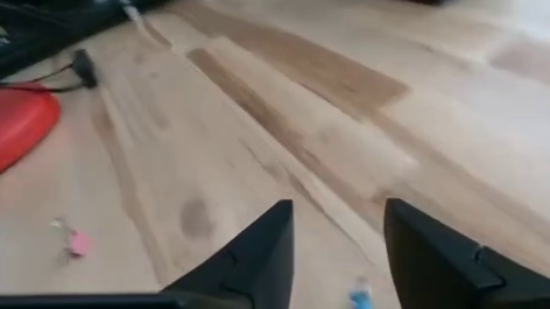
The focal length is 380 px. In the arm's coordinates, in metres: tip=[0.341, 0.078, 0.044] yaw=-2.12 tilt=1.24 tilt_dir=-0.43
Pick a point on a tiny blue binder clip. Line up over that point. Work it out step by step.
Tiny blue binder clip: pixel (360, 295)
Where the gripper would land: (382, 304)
Error right in the picture ≈ -0.008 m
Error up in the picture ≈ 0.004 m
Picture right, in the arm's axes = (cos(yaw), sin(yaw)) = (cos(-2.12), sin(-2.12)) = (-0.522, -0.853)
Picture up, in the arm's axes = (-sin(yaw), cos(yaw)) = (0.853, -0.522)
Move = error right × picture right + error up × picture up = -0.008 × (-0.522, -0.853) + 0.004 × (0.853, -0.522) = (0.008, 0.005) m
Target = tip + move = (0.341, 0.078) + (0.008, 0.005) = (0.349, 0.083) m
Length of the move = √(0.008² + 0.005²) = 0.009 m
Lined up before the move (within 0.02 m)? 0.009 < 0.02, so yes
